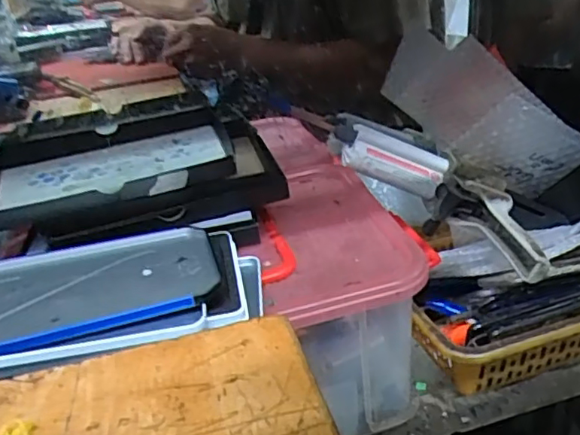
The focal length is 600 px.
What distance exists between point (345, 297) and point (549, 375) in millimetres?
249

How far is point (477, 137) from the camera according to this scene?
552 millimetres

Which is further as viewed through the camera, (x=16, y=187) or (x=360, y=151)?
(x=360, y=151)

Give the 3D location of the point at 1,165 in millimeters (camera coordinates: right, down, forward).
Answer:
(-224, -41, 477)

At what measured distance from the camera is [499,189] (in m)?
0.55

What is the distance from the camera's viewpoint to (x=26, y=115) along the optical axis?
2.261 feet

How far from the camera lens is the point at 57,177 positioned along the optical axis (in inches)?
18.29

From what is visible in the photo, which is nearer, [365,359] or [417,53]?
[365,359]

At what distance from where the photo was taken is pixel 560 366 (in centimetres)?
52.5

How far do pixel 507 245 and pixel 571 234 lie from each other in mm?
103

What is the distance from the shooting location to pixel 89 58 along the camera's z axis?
36.85 inches

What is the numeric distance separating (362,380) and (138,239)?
0.649 feet

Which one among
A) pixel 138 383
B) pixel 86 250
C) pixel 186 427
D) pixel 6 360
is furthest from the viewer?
pixel 86 250

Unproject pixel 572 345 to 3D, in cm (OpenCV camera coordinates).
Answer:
(24.3, 11.0, 50.5)

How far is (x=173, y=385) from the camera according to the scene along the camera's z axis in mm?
294

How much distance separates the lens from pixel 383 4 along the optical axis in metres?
0.71

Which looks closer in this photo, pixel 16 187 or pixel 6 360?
pixel 6 360

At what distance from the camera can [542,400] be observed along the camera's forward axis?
0.50 meters

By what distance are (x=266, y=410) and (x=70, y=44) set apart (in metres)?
0.80

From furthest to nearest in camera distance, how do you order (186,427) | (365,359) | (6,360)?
(365,359), (6,360), (186,427)

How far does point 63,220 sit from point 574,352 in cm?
43.0

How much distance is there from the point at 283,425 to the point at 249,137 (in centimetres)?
30.5

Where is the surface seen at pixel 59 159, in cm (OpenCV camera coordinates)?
(-18.2, -4.6, 48.3)
